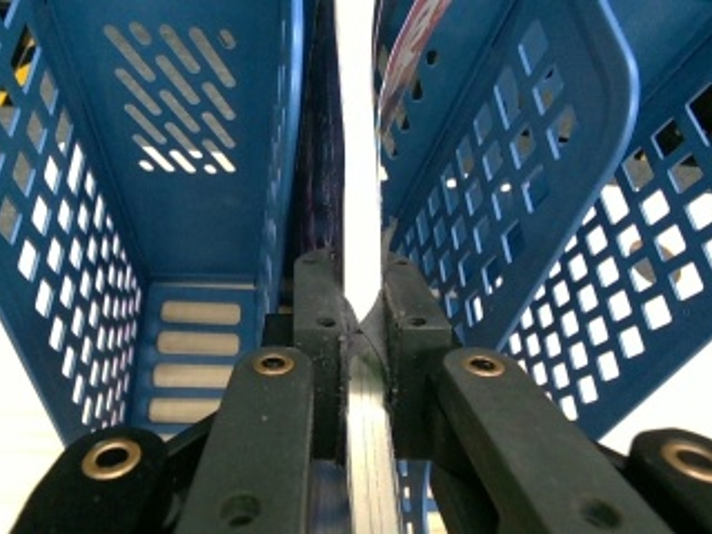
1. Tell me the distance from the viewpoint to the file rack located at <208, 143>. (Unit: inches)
Around 9.2 in
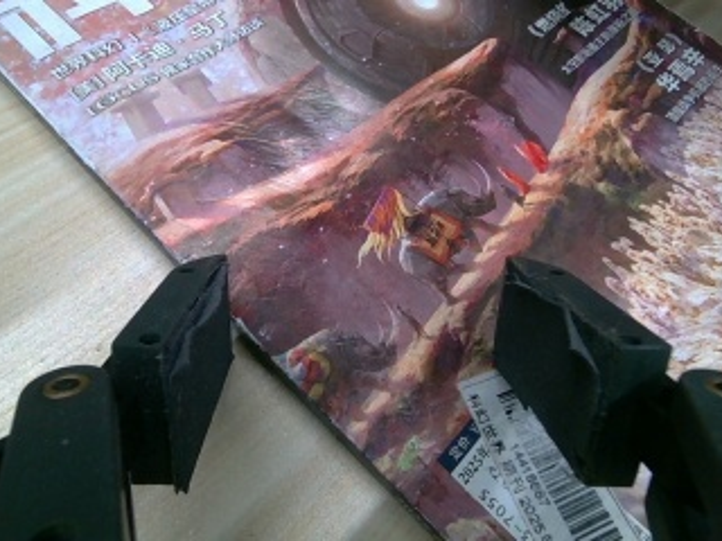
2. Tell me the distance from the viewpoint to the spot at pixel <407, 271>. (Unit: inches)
Around 4.5 in
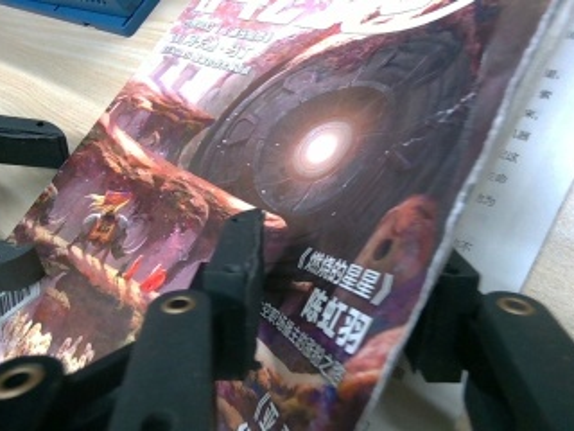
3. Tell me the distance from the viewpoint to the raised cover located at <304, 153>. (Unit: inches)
Around 5.2 in
